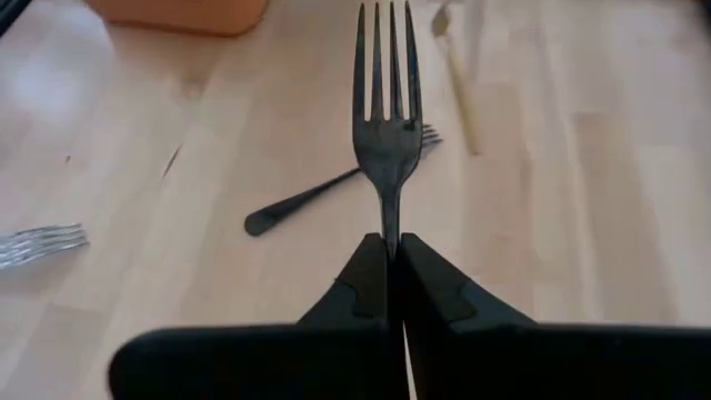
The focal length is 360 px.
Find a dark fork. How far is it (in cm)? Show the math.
Pixel: (386, 138)
Endpoints: (353, 133), (422, 130)
Size in the image = sqrt((422 - 353)^2 + (133 - 130)^2) = 69 px
Actual size ≈ 2.2 cm
Depth = focal length * actual size / size in the image = 360 * 2.2 / 69 = 11.5 cm
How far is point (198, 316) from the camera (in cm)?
24.3
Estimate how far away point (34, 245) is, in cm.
24.9
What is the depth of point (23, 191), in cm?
29.0
